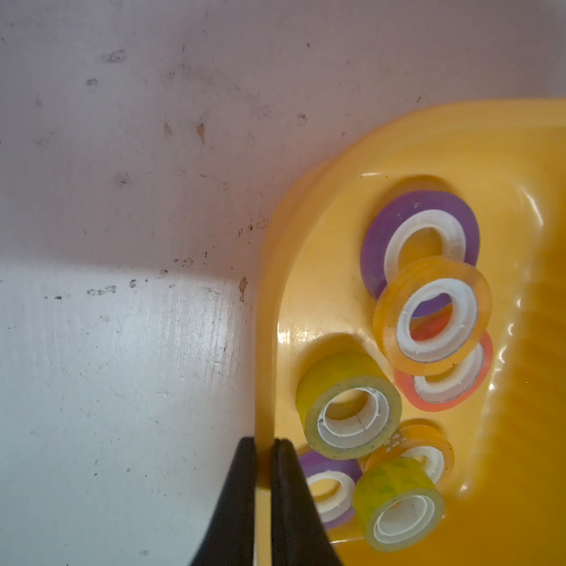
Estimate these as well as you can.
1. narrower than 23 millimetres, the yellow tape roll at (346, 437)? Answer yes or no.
no
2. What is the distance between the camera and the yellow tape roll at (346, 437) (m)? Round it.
0.16 metres
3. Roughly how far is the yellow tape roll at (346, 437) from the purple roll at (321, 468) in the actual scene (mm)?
27 millimetres
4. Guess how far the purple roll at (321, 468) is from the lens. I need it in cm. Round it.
17 centimetres
